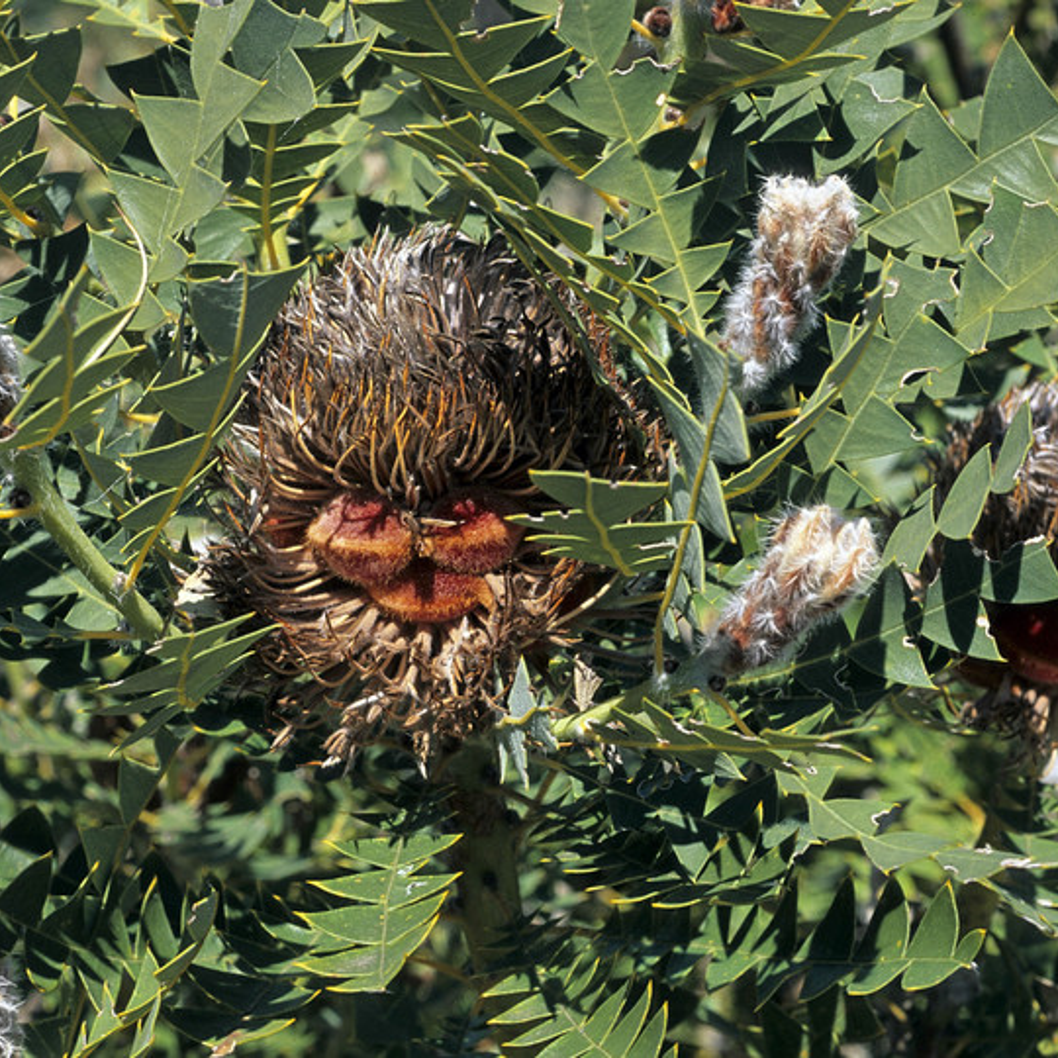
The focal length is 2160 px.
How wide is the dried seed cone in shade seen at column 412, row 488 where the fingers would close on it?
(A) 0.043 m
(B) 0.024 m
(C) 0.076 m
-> C
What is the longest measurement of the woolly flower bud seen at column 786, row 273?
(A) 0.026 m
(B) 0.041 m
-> B
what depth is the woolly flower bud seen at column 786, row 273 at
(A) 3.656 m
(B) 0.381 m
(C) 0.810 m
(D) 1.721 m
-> B
